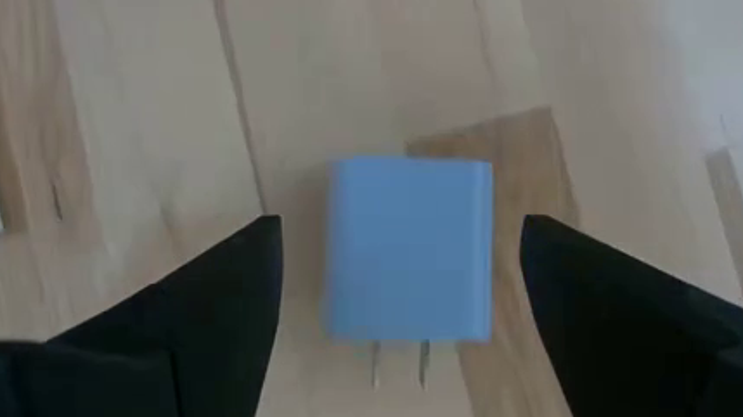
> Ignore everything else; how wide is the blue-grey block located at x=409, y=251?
about 4.1 cm
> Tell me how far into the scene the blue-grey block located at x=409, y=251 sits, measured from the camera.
about 13.9 cm
